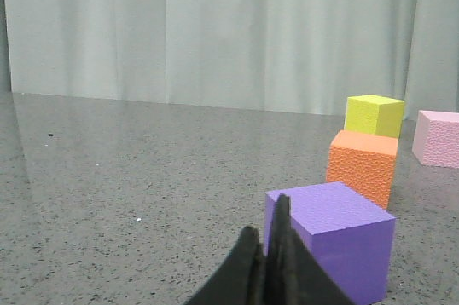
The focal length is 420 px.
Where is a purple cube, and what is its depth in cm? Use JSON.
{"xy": [345, 230], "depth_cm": 23.5}
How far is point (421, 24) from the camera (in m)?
0.714
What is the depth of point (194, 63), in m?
0.761
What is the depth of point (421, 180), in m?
0.484
